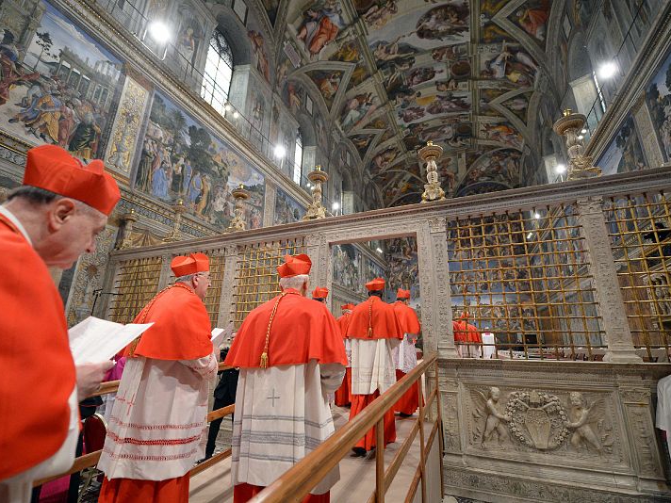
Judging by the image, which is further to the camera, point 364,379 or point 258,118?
point 258,118

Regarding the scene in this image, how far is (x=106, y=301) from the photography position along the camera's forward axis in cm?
804

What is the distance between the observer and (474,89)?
2001 cm

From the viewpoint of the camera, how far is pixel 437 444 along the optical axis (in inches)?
151

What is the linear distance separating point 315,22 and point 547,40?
10.2 m

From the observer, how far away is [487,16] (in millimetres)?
15732

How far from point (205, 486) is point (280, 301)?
214 cm

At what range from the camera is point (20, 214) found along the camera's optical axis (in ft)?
3.28

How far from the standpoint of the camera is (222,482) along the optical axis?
11.2 feet

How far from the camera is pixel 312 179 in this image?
6232 mm

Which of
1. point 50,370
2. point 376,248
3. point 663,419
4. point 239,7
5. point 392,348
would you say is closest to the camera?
point 50,370

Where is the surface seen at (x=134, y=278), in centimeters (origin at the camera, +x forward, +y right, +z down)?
(798, -482, 64)

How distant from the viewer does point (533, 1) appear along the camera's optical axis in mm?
14609

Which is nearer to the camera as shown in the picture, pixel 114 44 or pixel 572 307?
pixel 114 44

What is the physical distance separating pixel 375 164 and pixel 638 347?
2318cm

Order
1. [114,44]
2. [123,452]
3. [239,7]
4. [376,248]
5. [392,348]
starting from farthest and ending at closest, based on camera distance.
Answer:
1. [376,248]
2. [239,7]
3. [114,44]
4. [392,348]
5. [123,452]

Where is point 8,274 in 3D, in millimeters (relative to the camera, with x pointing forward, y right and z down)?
(764, -756, 53)

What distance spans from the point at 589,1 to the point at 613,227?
7606 mm

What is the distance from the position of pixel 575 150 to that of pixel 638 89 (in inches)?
254

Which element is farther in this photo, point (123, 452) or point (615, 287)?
point (615, 287)

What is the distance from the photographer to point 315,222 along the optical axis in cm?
611

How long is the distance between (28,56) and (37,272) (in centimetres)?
942

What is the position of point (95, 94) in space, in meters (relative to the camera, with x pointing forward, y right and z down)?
(8.29, -5.98, -3.91)
